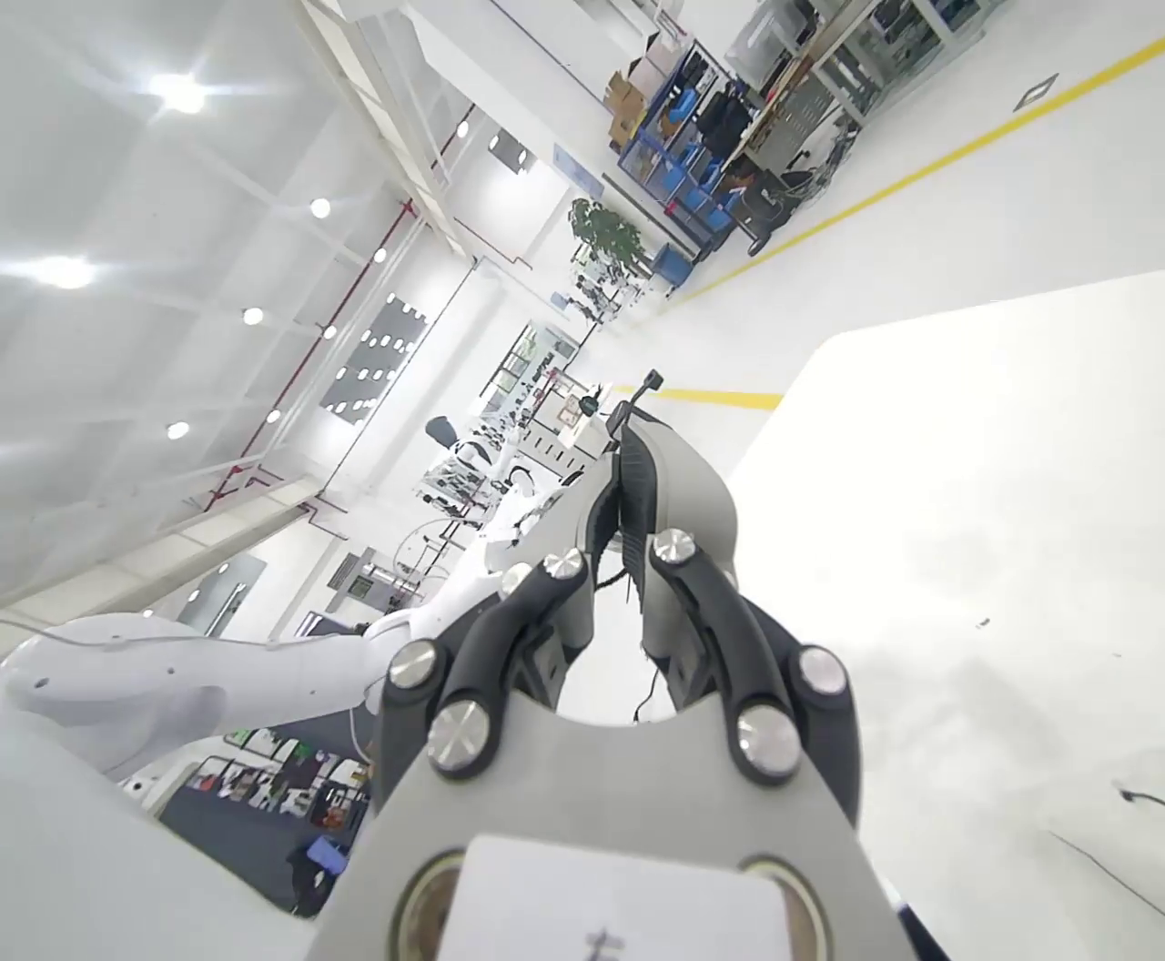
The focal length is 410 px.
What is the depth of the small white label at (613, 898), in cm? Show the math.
True size ≈ 3.7 cm
Edges: (455, 898), (782, 898)
Size in pixels = 782 - 455 = 327 px
Depth = focal length * true size / size in pixels = 410 * 3.7 / 327 = 4.6 cm
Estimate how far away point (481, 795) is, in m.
0.055
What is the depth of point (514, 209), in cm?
654.7
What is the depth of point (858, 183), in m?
2.777
